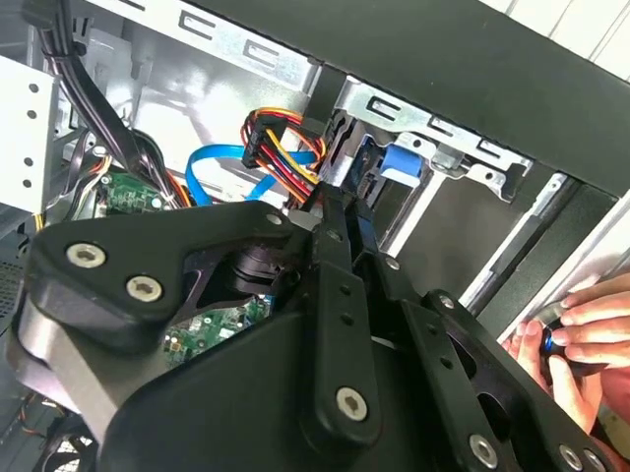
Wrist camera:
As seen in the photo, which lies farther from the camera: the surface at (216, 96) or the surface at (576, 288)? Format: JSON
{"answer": "surface at (576, 288)"}
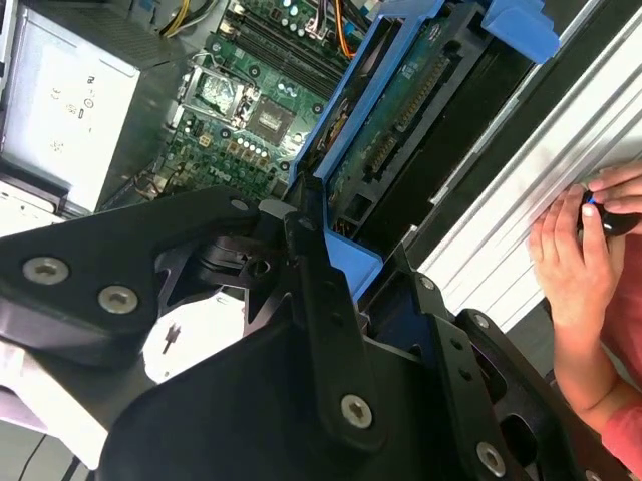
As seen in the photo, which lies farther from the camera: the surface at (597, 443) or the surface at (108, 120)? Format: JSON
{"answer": "surface at (108, 120)"}
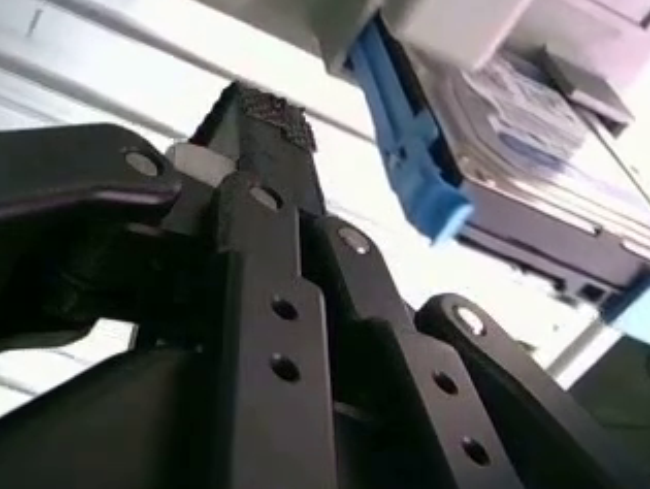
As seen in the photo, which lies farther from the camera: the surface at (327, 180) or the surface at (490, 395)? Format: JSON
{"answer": "surface at (327, 180)"}
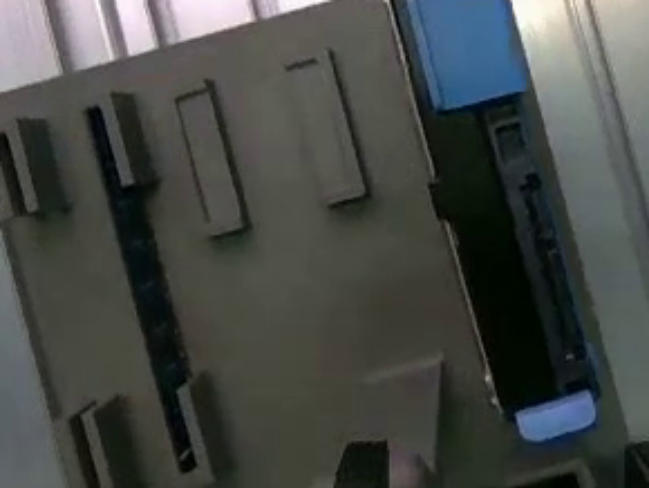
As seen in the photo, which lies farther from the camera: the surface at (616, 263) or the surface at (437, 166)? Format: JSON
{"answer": "surface at (616, 263)"}
